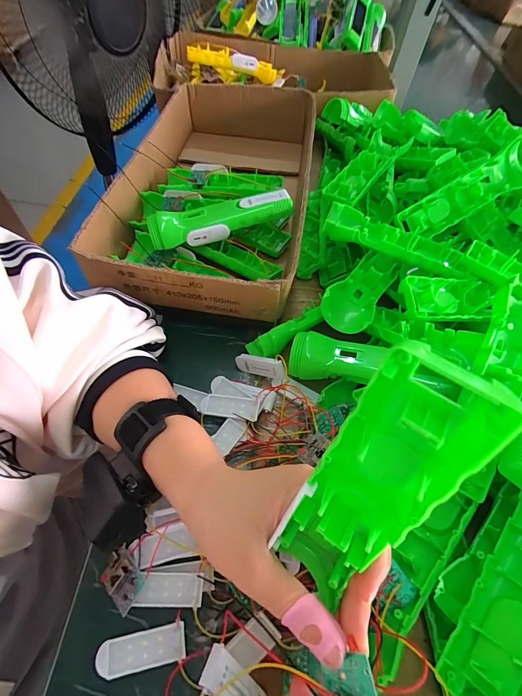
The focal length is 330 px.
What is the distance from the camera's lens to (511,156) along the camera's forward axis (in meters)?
0.36

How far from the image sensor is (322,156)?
56.1 cm

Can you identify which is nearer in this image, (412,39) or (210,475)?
(210,475)

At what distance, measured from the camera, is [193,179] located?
0.43 metres

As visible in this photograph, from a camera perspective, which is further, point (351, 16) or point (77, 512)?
point (351, 16)

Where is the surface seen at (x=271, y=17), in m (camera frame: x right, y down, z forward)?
(0.021, -0.671, 0.666)

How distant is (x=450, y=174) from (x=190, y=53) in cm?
51.0

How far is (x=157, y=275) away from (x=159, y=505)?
7.86 inches

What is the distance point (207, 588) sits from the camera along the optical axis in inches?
9.54

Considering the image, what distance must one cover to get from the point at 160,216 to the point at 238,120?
330mm

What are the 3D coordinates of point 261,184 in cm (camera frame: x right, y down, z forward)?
(0.1, -20.9, 41.9)

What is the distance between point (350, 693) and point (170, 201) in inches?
18.03

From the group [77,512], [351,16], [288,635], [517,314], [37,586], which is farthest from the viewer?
[351,16]

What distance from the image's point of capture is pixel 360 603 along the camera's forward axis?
0.484 feet

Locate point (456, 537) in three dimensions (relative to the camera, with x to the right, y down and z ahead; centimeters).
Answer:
(13.3, 12.9, 22.3)

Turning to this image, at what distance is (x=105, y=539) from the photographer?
0.689ft

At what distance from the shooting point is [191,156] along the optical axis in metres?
0.55

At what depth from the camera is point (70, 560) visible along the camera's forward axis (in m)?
0.35

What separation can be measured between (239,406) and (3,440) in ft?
0.61

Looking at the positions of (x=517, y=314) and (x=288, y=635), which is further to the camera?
(x=517, y=314)

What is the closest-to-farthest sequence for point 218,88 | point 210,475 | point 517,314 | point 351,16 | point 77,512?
point 210,475
point 517,314
point 77,512
point 218,88
point 351,16

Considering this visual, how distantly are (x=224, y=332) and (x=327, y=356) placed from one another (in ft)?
0.41

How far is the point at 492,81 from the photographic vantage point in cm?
108.1
